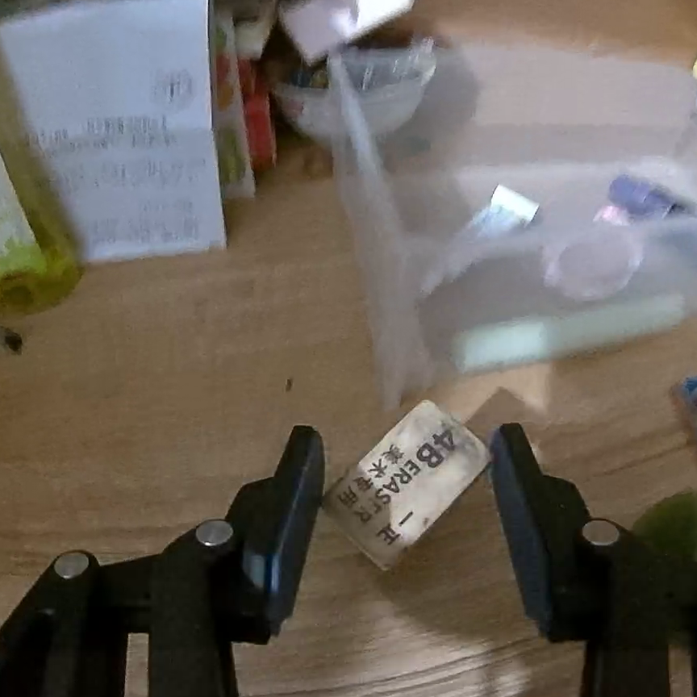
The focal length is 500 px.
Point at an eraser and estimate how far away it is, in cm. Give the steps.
Pixel: (406, 491)
Edges: (372, 447), (441, 516)
Apparent span = √((441 − 372)² + (516 − 447)²) = 98 px
Real span ≈ 2.5 cm
Depth = focal length × real span ÷ apparent span = 500 × 2.5 ÷ 98 = 12.8 cm
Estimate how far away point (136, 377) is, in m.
0.19
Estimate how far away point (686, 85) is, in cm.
27.8
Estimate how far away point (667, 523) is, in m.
0.12
